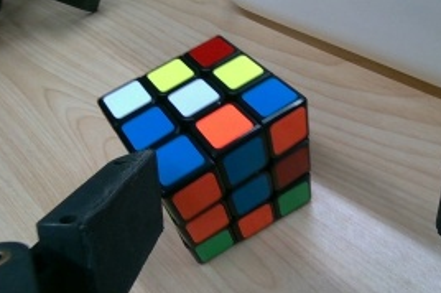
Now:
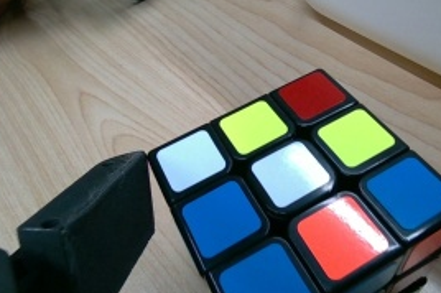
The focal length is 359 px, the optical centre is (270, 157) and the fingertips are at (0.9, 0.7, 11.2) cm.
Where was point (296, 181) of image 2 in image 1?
[197, 101]
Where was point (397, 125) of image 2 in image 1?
[303, 86]
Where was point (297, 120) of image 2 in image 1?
[200, 67]
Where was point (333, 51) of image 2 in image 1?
[255, 37]
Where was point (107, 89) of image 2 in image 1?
[69, 84]
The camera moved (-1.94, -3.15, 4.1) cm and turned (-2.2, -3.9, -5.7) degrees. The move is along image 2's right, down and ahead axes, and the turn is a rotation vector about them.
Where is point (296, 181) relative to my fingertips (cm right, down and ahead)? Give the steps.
Match in image 1: (197, 101)
Lens distortion: small
Corrected for the turn = (197, 101) rotated by (2.2, 3.9, 5.7) degrees = (228, 82)
Parallax in y = 82 − 181 = -99 px
Pixels from centre = 82 − 157 = -75 px
Depth = (focal length × move down − pixels from centre × move ahead) / parallax = (359 × (-3.15) − (-75) × 4.1) / (-99) = (-1130.85 − (-307.5)) / (-99) = -823.35 / (-99) = 8.3 cm
Right of the camera = (x − centre x) × depth / focal length = (296 − 270) × 8.3 / 359 = 0.6 cm
Down from the camera = (y − centre y) × depth / focal length = (181 − 157) × 8.3 / 359 = 0.6 cm
From the fingertips = (right, down, depth) − fingertips = (0.6, 0.6, 8.3) − (0.9, 0.7, 11.2) = (-0.3, -0.1, -2.9) cm
Would the fingertips close on that exact spot? maybe
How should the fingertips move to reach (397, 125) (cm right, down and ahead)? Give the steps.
Match in image 1: (303, 86)
Lens distortion: small
Corrected for the turn = (303, 86) rotated by (2.2, 3.9, 5.7) degrees = (336, 76)
Parallax in x = 336 − 397 = -61 px
Pixels from centre = 336 − 270 = 66 px
Depth = (focal length × move right − pixels from centre × move ahead) / parallax = (359 × (-1.94) − 66 × 4.1) / (-61) = (-696.46 − 270.6) / (-61) = -967.06 / (-61) = 15.9 cm
Right of the camera = (x − centre x) × depth / focal length = (397 − 270) × 15.9 / 359 = 5.6 cm
Down from the camera = (y − centre y) × depth / focal length = (125 − 157) × 15.9 / 359 = -1.4 cm
From the fingertips = (right, down, depth) − fingertips = (5.6, -1.4, 15.9) − (0.9, 0.7, 11.2) = (4.7, -2.1, 4.7) cm
Would the fingertips close on that exact spot? no
